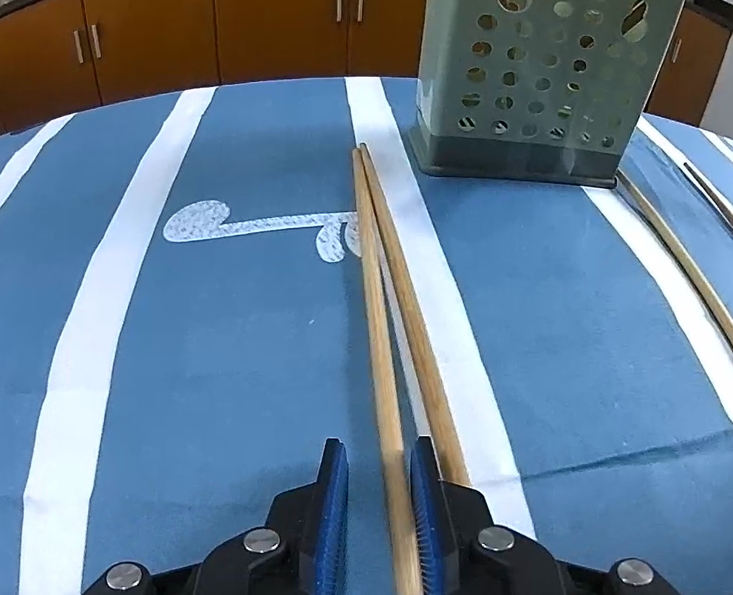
The range from the camera to the green perforated utensil holder at (544, 74) is 19.9 cm.
The range from the camera to the blue striped tablecloth at (233, 339) is 15.7 cm.
The range from the camera to the surface at (434, 66) is 20.8 cm.
